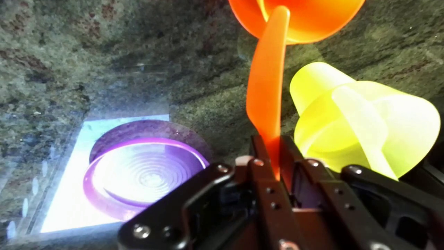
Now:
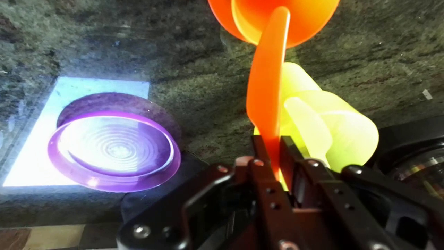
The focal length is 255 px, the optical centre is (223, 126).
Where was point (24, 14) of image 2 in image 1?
[54, 53]
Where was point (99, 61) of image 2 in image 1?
[125, 89]
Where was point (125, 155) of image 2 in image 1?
[159, 183]
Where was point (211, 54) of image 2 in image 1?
[235, 65]
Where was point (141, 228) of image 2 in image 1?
on the gripper
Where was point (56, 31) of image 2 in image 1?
[83, 65]
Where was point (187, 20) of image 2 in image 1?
[209, 34]
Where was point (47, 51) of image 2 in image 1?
[76, 86]
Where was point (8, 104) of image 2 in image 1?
[43, 145]
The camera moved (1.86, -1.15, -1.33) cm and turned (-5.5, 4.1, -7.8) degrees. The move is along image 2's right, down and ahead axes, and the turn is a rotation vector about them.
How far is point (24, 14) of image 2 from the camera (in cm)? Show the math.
Match in image 1: (54, 53)
Lens distortion: small
Without the rotation = (54, 53) rotated by (5.5, -4.1, 7.8) degrees = (34, -5)
Disparity in y = -5 − 14 = -19 px
Pixels from centre = -5 − 126 = -131 px
Depth = (focal length × move down − pixels from centre × move ahead) / disparity = (255 × (-1.15) − (-131) × (-1.33)) / (-19) = (-293.25 − 174.23) / (-19) = -467.48 / (-19) = 24.6 cm
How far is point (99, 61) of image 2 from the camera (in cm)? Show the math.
Match in image 1: (125, 89)
Lens distortion: small
Without the rotation = (125, 89) rotated by (5.5, -4.1, 7.8) degrees = (109, 47)
Disparity in y = 47 − 61 = -14 px
Pixels from centre = 47 − 126 = -79 px
Depth = (focal length × move down − pixels from centre × move ahead) / disparity = (255 × (-1.15) − (-79) × (-1.33)) / (-14) = (-293.25 − 105.07) / (-14) = -398.32 / (-14) = 28.5 cm
